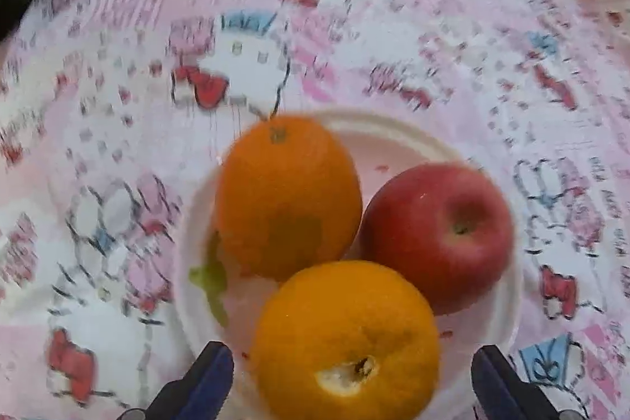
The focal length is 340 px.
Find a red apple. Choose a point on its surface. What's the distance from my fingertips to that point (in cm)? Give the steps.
Where the fingertips would meet: at (350, 344), depth ≈ 13.1 cm
Red apple: at (437, 223), depth ≈ 15.1 cm
Forward = object depth - fingertip depth = 15.1 - 13.1 = 2.0 cm
Right of the fingertips ≈ 3.9 cm
Down from the fingertips ≈ -4.9 cm
Distance = √(forward² + right² + down²) = √(2.0² + 3.9² + (-4.9)²) = 6.6 cm
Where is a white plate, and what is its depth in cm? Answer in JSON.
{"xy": [384, 145], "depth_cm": 21.9}
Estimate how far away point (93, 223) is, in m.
0.17
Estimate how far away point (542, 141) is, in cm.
26.1
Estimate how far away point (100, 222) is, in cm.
17.1
